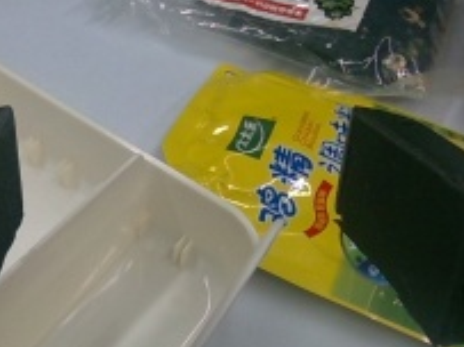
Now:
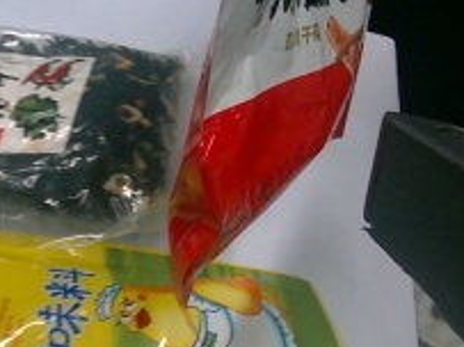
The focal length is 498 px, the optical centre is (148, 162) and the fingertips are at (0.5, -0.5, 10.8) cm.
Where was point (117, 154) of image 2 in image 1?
[396, 40]
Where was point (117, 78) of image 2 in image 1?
out of view
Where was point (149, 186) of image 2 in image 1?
[420, 67]
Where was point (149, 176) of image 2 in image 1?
[420, 61]
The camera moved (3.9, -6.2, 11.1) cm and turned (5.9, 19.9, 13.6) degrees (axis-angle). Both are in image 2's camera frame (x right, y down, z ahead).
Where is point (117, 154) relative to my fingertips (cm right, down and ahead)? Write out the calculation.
Same point in image 1: (396, 40)
Lens distortion: small
Corrected for the turn = (396, 40) rotated by (-5.9, -19.9, -13.6) degrees = (179, 72)
Shift in y = 72 - 154 = -82 px
Pixels from centre = 72 - 162 = -90 px
Depth = (focal length · move down - pixels from centre · move ahead) / shift = (498 · (-6.2) - (-90) · 11.1) / (-82) = (-3087.6 - (-999)) / (-82) = -2088.6 / (-82) = 25.5 cm
Right of the camera = (x - centre x) · depth / focal length = (117 - 148) · 25.5 / 498 = -1.6 cm
Down from the camera = (y - centre y) · depth / focal length = (154 - 162) · 25.5 / 498 = -0.4 cm
Offset = (right, down, depth) - fingertips = (-1.6, -0.4, 25.5) - (0.5, -0.5, 10.8) = (-2.1, 0.1, 14.7) cm
Would closing now pinch that exact spot? no
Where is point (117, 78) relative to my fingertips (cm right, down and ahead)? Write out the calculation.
Same point in image 1: out of view, so can't triangulate
Depth ≈ 29.9 cm
Right of the camera = (x - centre x) · depth / focal length = (117 - 148) · 29.9 / 498 = -1.9 cm
Down from the camera = (y - centre y) · depth / focal length = (78 - 162) · 29.9 / 498 = -5.0 cm
Offset = (right, down, depth) - fingertips = (-1.9, -5.0, 29.9) - (0.5, -0.5, 10.8) = (-2.4, -4.5, 19.1) cm
Would closing now pinch that exact spot? no
